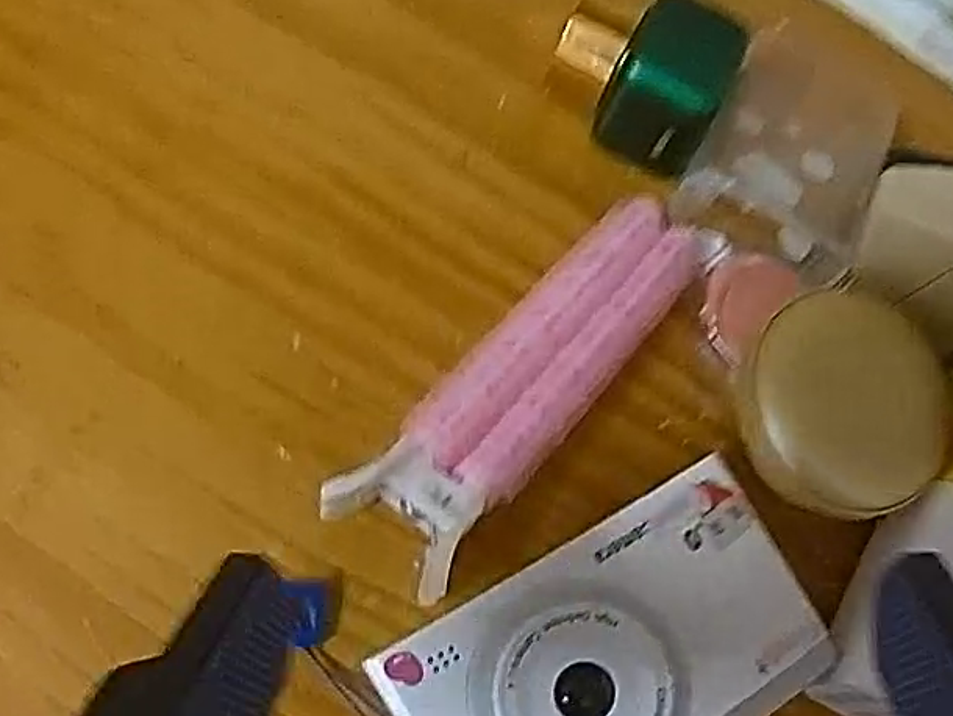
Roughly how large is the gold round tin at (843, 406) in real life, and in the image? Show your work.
Real span ≈ 5.3 cm
Opposite edges: (782, 308), (905, 505)
Apparent span = √((905 − 782)² + (505 − 308)²) = 232 px
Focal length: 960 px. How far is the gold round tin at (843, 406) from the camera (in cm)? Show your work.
Depth = focal length × real span ÷ apparent span = 960 × 5.3 ÷ 232 = 21.9 cm
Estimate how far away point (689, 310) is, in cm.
24.4
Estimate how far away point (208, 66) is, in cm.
23.5
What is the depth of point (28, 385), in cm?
19.3
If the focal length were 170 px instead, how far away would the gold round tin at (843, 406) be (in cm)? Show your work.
Depth = focal length × real span ÷ apparent span = 170 × 5.3 ÷ 232 = 3.9 cm
